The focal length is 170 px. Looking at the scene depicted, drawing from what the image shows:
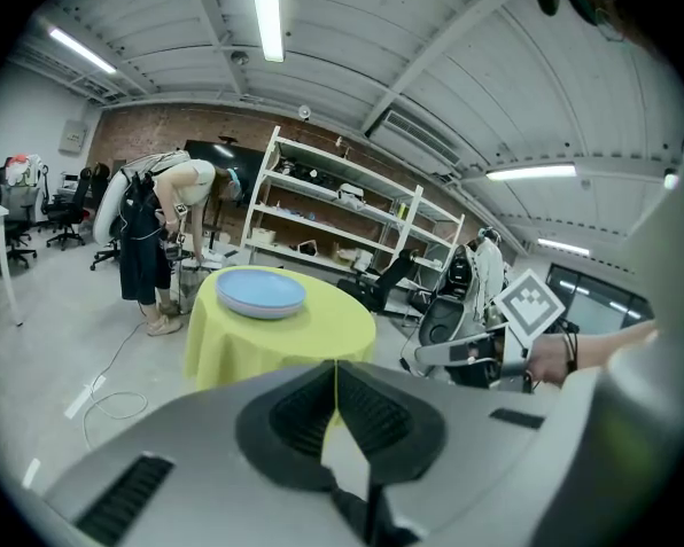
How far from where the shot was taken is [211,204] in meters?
2.058

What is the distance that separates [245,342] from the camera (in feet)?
1.003

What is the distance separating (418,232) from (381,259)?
0.813m

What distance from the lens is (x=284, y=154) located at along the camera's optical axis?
208.1 centimetres

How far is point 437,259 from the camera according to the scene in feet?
9.303

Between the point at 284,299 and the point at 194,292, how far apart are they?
1.138m

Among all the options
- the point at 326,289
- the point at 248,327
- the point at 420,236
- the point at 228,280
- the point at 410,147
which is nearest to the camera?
the point at 248,327

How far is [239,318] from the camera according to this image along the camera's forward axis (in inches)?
13.96

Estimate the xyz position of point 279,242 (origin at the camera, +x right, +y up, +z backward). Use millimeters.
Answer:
(-948, 474, -2514)

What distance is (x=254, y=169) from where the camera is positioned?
1.799 metres

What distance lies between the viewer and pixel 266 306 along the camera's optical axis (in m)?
0.374

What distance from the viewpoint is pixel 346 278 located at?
2.943 meters

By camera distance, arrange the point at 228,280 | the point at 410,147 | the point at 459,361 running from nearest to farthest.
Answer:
the point at 459,361, the point at 228,280, the point at 410,147

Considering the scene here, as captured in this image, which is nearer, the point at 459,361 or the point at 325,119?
the point at 459,361

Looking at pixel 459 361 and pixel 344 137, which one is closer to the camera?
pixel 459 361

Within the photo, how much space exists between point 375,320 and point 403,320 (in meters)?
0.458

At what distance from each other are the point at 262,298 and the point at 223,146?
7.777ft

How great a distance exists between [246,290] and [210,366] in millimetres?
228

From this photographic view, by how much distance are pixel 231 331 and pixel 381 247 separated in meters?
2.161

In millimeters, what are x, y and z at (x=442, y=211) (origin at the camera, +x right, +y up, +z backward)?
(1513, 934, -2332)

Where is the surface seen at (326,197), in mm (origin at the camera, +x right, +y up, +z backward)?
(-213, 1061, -2298)

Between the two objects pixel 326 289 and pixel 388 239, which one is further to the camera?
pixel 388 239

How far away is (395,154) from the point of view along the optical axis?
2468 millimetres
